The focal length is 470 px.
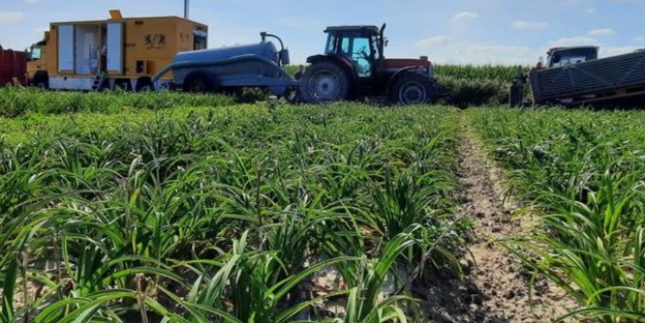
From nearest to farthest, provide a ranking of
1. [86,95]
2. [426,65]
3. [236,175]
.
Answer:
[236,175]
[86,95]
[426,65]

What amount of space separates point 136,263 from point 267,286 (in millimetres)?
538

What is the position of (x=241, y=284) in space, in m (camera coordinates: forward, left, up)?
(1.50, 0.26, -0.39)

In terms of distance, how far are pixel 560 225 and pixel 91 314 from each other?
2002 millimetres

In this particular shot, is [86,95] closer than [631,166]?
No

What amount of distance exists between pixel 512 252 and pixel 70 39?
2349cm

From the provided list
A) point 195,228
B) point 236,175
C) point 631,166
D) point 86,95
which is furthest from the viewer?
point 86,95

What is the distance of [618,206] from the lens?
223 cm

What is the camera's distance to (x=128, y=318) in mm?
1660

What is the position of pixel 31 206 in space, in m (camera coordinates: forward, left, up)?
(2.05, 1.28, -0.20)

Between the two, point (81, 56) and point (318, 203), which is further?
point (81, 56)

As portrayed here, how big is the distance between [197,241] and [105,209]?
0.41 m

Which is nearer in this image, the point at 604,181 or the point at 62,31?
the point at 604,181

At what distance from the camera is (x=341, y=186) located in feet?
8.62

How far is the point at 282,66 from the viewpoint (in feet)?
64.6

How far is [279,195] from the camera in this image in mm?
2307

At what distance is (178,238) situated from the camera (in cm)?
192

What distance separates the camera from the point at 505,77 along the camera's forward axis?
32089 millimetres

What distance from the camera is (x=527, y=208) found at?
3.09 m

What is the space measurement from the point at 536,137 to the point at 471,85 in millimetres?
19073

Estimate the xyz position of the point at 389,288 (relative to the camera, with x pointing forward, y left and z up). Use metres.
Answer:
(2.16, -0.30, -0.57)

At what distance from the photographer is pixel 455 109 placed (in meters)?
16.1

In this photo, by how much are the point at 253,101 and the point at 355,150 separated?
14.5 m
